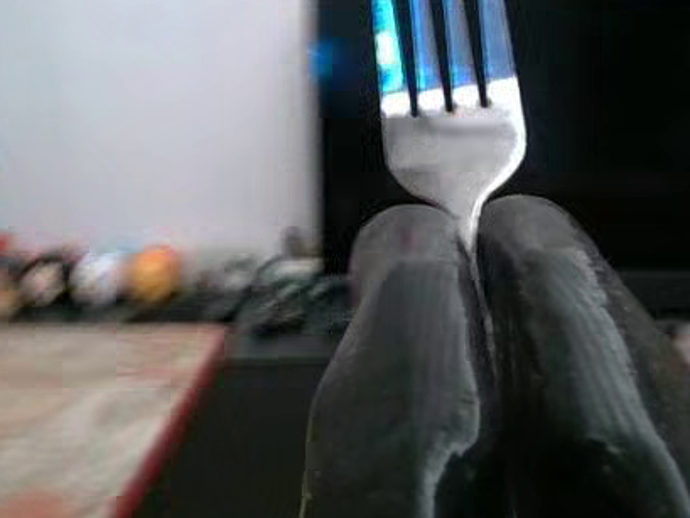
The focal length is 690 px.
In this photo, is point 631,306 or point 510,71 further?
point 510,71

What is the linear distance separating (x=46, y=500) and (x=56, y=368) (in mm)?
309

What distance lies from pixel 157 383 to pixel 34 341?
26.7cm

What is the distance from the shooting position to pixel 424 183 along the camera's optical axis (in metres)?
0.107

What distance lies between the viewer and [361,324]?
0.070 m

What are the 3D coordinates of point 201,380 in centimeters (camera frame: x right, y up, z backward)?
(-14.6, -12.5, -69.9)

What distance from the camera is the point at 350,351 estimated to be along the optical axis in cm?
6.8

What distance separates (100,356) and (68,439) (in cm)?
24.3

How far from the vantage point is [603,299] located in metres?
0.066

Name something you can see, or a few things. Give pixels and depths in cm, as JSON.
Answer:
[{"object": "fork", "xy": [458, 149], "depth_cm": 10.9}]

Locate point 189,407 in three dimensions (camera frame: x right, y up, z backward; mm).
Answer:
(-145, -140, -643)

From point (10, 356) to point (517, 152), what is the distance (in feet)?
2.708

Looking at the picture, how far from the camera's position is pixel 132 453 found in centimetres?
52.3

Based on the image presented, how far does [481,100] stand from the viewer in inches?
4.51

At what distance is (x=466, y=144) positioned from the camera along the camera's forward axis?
0.357 ft

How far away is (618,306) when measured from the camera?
66mm

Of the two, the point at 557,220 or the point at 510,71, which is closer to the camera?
the point at 557,220
